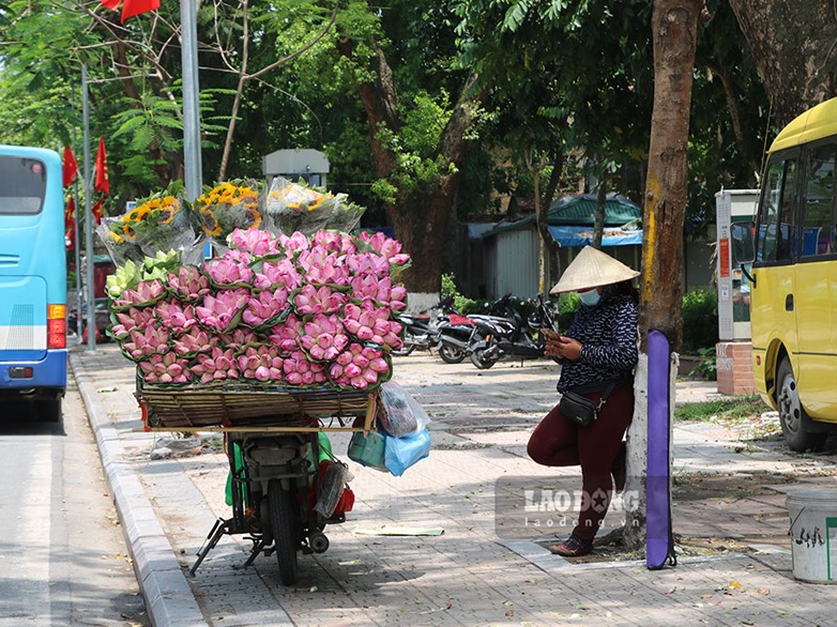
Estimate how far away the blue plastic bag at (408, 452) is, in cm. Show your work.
Endpoints: (426, 428), (392, 476)
Physical size ≈ 29.9 cm
Apparent size = √((426 − 392)² + (476 − 428)²) = 59 px
Focal length ≈ 2650 px
Depth = focal length × physical size / apparent size = 2650 × 29.9 / 59 = 1343.0 cm
